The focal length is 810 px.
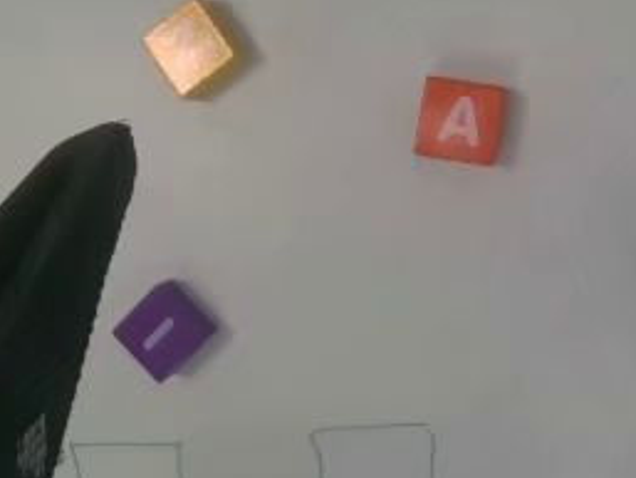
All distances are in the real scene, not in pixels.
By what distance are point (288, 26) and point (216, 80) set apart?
3.6cm

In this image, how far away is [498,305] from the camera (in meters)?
0.314

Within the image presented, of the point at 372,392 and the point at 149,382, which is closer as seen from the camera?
the point at 372,392

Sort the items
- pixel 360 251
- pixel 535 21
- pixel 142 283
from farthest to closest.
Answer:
pixel 142 283 → pixel 360 251 → pixel 535 21

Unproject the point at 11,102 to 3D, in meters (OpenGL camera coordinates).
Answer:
(-0.133, 0.060, -0.355)

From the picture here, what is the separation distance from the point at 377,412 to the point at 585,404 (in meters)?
0.082

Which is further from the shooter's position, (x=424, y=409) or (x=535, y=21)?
(x=424, y=409)

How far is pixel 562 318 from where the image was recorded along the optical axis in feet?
1.014

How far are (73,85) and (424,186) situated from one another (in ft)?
0.514

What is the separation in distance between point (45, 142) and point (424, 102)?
16.7cm

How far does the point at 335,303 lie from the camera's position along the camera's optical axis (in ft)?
1.084

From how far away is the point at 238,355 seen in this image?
343 millimetres

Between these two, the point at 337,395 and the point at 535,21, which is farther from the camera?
the point at 337,395

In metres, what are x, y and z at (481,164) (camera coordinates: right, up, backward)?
(0.061, 0.028, -0.294)

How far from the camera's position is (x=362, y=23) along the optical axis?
0.314m

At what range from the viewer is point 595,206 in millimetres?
301

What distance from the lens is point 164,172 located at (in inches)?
13.45

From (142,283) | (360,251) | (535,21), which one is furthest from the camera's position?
(142,283)

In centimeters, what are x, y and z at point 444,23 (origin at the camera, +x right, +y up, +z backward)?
(4.9, 8.4, -30.7)

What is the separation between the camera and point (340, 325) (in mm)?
331

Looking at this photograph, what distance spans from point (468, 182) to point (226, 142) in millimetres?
101

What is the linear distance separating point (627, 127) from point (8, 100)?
0.850 feet

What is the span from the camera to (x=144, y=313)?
1.094 ft
